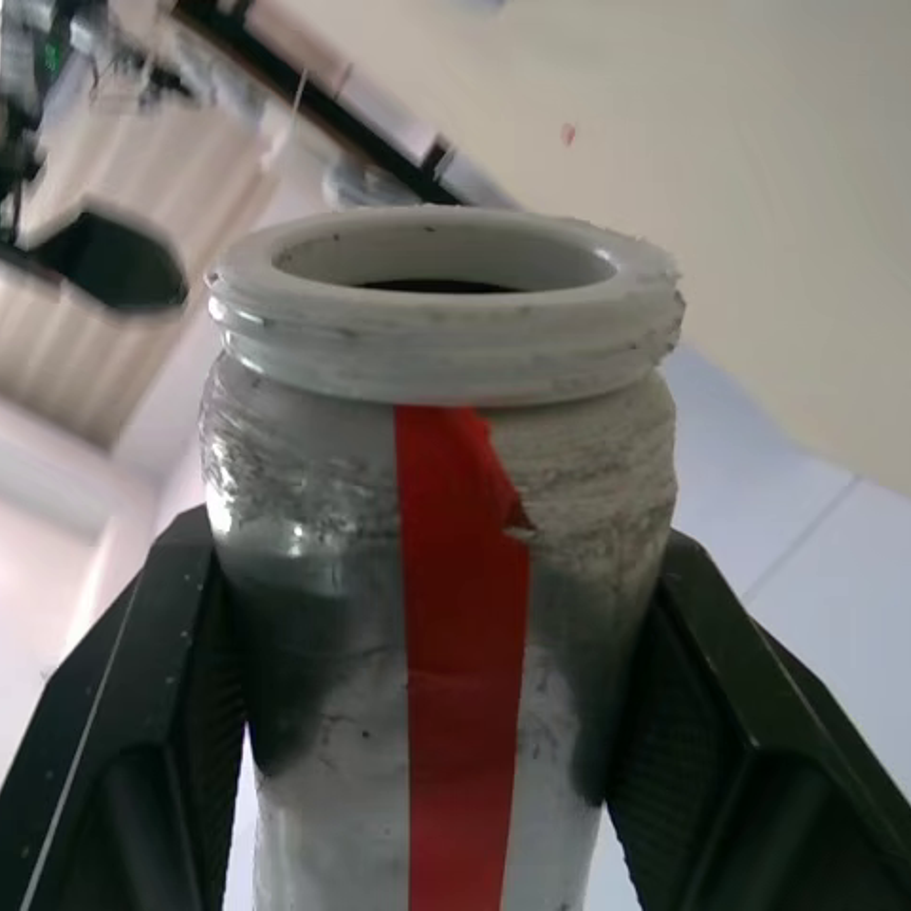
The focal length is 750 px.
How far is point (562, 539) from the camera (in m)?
0.060
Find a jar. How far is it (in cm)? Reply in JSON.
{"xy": [441, 409], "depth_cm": 5.8}
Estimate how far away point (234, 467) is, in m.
0.066
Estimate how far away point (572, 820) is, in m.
0.078
